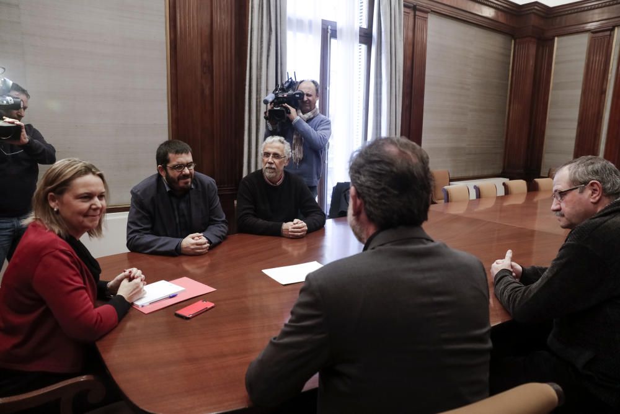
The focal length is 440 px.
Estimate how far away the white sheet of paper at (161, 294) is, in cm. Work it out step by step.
Opposite edges: (133, 304), (183, 287)
Actual size parallel to the image plane ≈ 18.8 cm
Size in pixels = √((183 - 133)² + (304 - 287)²) = 53 px
Depth = focal length × actual size / size in pixels = 440 × 18.8 / 53 = 156.1 cm
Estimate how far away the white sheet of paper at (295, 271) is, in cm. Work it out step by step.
Opposite edges: (265, 274), (322, 265)
Actual size parallel to the image plane ≈ 24.0 cm
Size in pixels = √((322 - 265)² + (274 - 265)²) = 58 px
Depth = focal length × actual size / size in pixels = 440 × 24.0 / 58 = 182.1 cm
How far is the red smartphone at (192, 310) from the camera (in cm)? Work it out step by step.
Opposite edges: (178, 317), (211, 302)
Actual size parallel to the image plane ≈ 11.9 cm
Size in pixels = √((211 - 178)² + (317 - 302)²) = 36 px
Depth = focal length × actual size / size in pixels = 440 × 11.9 / 36 = 145.4 cm
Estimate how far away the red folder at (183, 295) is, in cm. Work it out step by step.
Opposite edges: (133, 306), (202, 283)
Actual size parallel to the image plane ≈ 26.5 cm
Size in pixels = √((202 - 133)² + (306 - 283)²) = 73 px
Depth = focal length × actual size / size in pixels = 440 × 26.5 / 73 = 159.7 cm
